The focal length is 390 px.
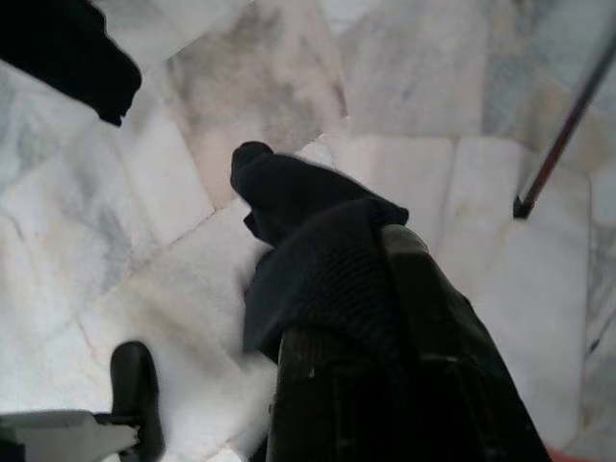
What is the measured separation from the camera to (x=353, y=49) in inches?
28.91

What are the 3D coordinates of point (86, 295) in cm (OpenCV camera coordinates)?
(-38.7, 12.1, 67.0)

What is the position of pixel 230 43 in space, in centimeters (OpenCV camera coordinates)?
(-15.1, -35.1, 74.7)

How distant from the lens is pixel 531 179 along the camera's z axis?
0.673 metres

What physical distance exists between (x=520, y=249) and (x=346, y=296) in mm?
693

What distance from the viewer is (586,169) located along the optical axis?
0.676 m

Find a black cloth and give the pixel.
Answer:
[308, 242]

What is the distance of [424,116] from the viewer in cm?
70.5

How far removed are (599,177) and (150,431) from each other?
84.9 cm

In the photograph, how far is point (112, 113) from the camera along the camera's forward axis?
60.5cm

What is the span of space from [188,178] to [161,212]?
0.077 metres

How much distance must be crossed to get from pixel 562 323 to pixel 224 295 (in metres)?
0.563

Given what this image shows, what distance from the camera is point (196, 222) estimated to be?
684 mm

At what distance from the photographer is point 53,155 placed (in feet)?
2.355

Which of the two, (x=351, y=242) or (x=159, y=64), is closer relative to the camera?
(x=351, y=242)

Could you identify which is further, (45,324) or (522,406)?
(45,324)

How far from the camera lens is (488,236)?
2.178ft
